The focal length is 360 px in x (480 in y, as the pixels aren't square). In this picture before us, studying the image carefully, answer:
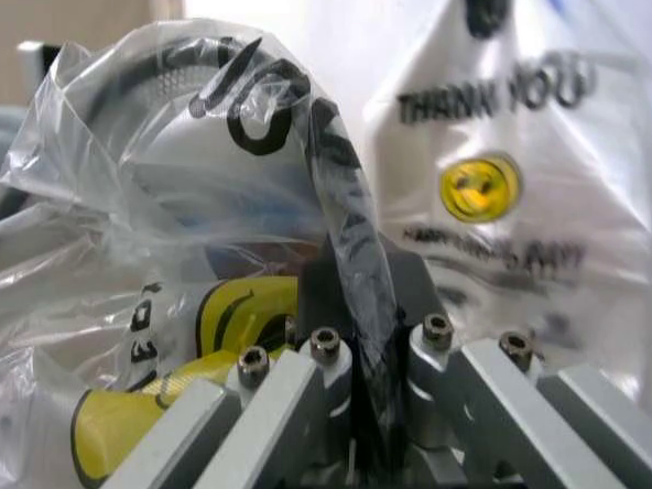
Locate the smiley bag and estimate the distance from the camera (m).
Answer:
(503,188), 0.413 m

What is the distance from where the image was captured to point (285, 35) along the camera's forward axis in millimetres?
687

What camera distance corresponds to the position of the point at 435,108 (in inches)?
19.02

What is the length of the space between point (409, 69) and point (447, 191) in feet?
0.429

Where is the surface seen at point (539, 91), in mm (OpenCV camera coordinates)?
(217, -116, 369)

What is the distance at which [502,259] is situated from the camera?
418 mm

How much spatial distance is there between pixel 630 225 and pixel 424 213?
0.236 metres

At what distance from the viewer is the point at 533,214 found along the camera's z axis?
0.385 metres

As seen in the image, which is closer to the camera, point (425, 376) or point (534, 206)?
point (425, 376)

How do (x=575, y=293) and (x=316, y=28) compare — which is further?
(x=316, y=28)

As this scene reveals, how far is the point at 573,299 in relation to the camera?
1.204 feet

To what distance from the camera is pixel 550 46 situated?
14.45 inches

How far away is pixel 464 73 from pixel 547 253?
19.7cm

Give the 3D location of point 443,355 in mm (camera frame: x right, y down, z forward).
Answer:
(30, 21, 92)

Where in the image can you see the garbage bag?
(184, 198)

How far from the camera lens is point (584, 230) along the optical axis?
1.152ft

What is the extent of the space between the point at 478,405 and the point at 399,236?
1.537ft

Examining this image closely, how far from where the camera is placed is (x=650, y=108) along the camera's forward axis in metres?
0.347
